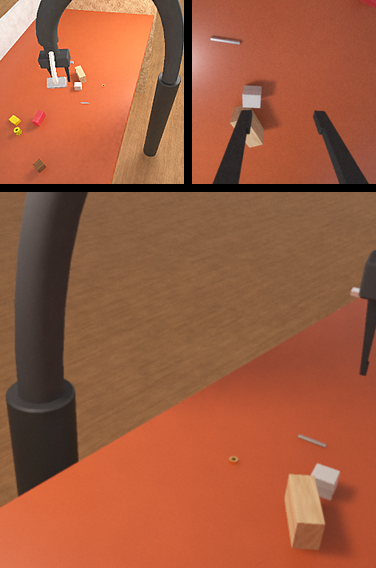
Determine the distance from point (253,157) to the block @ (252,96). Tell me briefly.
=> 20.7 cm or so.
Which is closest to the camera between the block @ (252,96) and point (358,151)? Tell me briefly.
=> The block @ (252,96) is the nearer one.
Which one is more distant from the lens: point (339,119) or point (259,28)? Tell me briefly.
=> Point (339,119) is further away.
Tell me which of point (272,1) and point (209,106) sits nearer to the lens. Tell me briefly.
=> Pretty sure it's point (272,1).
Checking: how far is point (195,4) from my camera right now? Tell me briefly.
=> That's 16.0 cm.
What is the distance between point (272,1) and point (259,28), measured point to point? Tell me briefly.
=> approx 3.4 cm
